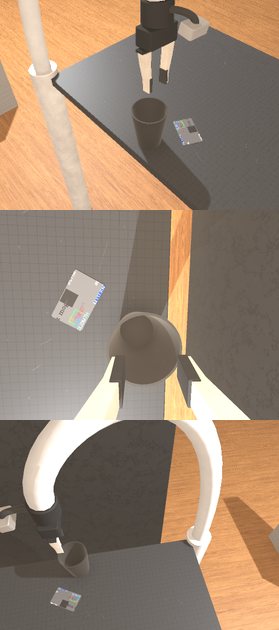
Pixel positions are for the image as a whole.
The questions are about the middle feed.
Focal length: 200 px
The card near (78, 300) has a depth from the camera of 332 mm.
In the depth comparison of the spot at pixel (208, 229) and the cup near (145, 347), the closer one is the cup near (145, 347).
The spot at pixel (17, 246) is at a depth of 312 mm.
Weighing the spot at pixel (177, 329) against the spot at pixel (256, 212) for camera distance, the nearer is the spot at pixel (256, 212).
Weighing the spot at pixel (168, 391) against the spot at pixel (153, 217) for camera distance, the nearer is the spot at pixel (153, 217).
The spot at pixel (127, 336) is at a depth of 345 mm.
